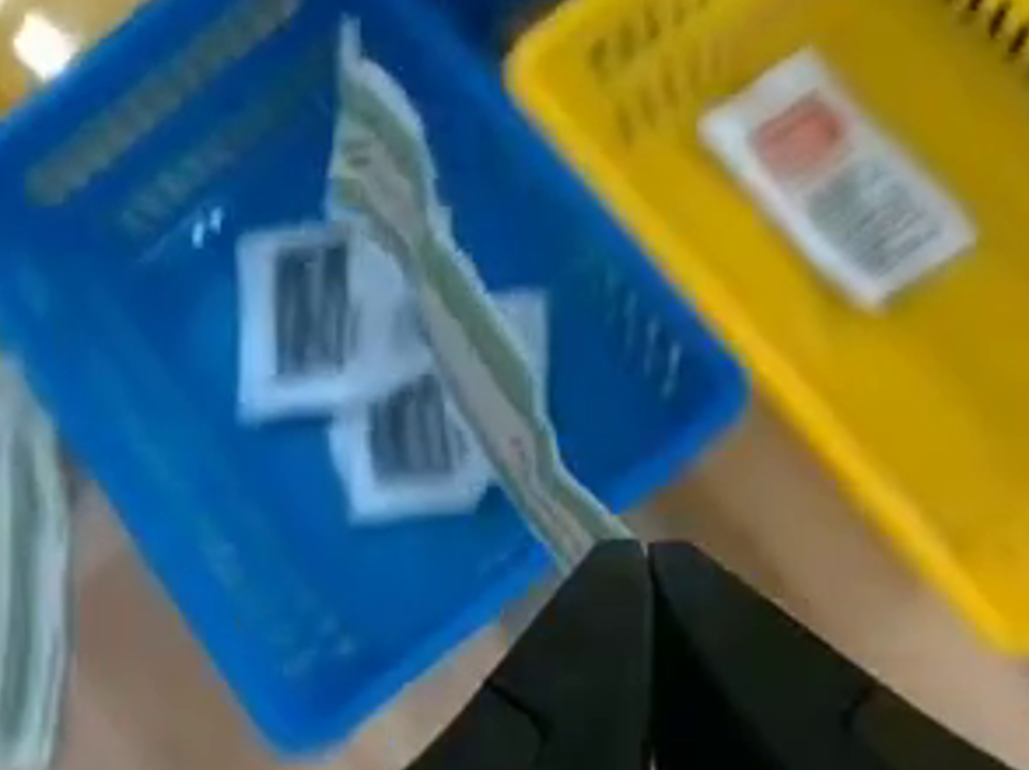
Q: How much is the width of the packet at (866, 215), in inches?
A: 1.3 inches
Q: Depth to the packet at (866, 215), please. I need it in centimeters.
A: 26.7 centimeters
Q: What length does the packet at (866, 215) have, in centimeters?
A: 6.1 centimeters
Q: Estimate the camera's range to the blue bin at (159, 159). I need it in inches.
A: 11.0 inches
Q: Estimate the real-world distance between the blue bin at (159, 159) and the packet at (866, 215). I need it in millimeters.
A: 172 millimeters
